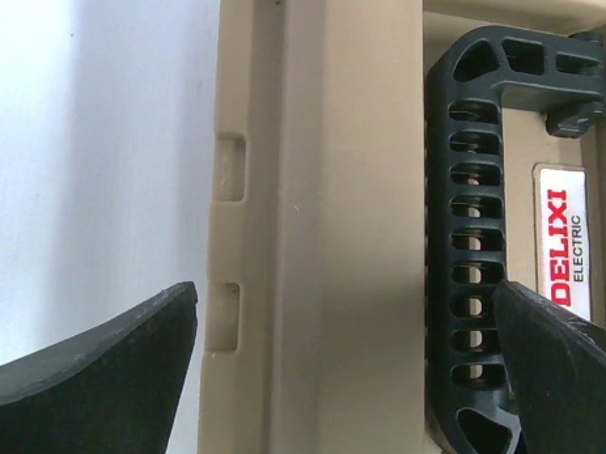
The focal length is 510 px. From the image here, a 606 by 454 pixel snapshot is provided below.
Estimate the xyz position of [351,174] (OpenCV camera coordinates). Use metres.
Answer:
(0.013, -0.014, 0.138)

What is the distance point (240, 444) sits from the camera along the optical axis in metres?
0.142

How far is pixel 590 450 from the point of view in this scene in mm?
84

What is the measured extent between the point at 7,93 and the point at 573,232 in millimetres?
319

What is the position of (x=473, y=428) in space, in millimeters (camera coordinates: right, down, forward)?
(47, 56, 136)

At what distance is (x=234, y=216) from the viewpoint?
0.507 ft

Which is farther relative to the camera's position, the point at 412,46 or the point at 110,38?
the point at 110,38

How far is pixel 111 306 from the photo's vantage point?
31.4 cm

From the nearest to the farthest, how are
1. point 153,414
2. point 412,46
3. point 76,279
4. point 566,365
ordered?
point 566,365 → point 153,414 → point 412,46 → point 76,279

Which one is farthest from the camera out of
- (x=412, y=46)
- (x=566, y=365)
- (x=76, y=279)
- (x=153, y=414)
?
(x=76, y=279)

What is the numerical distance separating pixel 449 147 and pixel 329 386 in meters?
0.077

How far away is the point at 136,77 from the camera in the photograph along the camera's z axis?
333 mm

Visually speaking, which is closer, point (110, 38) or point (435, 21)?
point (435, 21)

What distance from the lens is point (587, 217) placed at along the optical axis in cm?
17.0

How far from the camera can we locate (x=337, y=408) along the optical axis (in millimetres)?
126

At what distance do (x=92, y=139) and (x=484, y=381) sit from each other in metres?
0.275

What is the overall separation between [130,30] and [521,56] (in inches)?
10.28

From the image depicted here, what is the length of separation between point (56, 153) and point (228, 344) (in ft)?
0.740

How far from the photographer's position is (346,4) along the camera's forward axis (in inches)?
5.73

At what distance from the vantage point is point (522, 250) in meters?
0.164

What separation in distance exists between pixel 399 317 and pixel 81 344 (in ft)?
0.246

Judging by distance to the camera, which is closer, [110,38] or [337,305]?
[337,305]

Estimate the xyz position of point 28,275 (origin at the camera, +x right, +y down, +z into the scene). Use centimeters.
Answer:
(-15.8, 2.8, 30.9)
